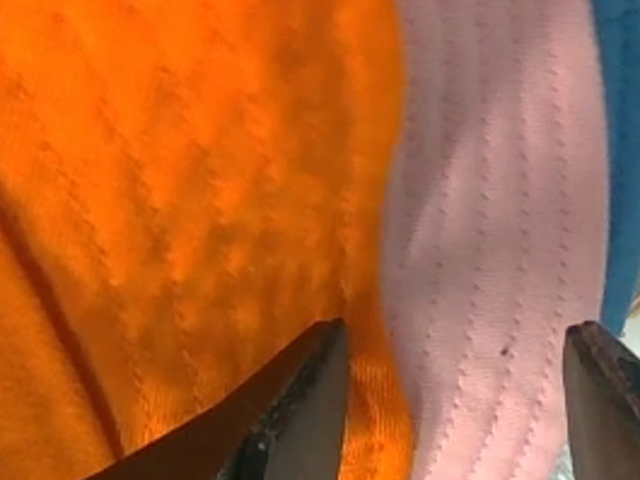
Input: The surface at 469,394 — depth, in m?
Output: 0.155 m.
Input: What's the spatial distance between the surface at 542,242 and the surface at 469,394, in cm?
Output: 2.9 cm.
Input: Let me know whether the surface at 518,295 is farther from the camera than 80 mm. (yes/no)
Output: Yes.
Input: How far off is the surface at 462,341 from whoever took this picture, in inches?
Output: 6.0 in.
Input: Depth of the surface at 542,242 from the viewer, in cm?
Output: 14.3 cm.
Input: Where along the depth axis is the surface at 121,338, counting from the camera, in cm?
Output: 14.4 cm.
